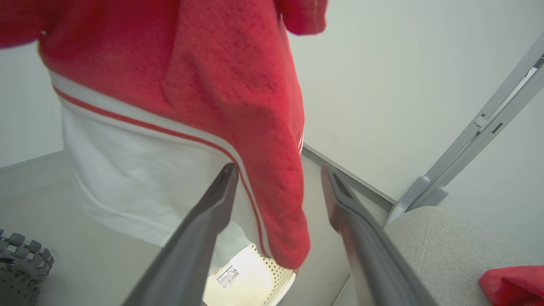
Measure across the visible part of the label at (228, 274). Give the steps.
True span ≈ 5.6 cm
Edge pixels: (218, 282), (236, 269)
Span in the image = √((236 - 218)² + (282 - 269)²) = 22 px
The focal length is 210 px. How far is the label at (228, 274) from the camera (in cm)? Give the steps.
Depth = focal length · true span / span in the image = 210 · 5.6 / 22 = 53.5 cm
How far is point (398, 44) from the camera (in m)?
0.653
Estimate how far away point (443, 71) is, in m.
0.608
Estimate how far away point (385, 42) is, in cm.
67.4
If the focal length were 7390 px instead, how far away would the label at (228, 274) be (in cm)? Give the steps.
Depth = focal length · true span / span in the image = 7390 · 5.6 / 22 = 1881.1 cm
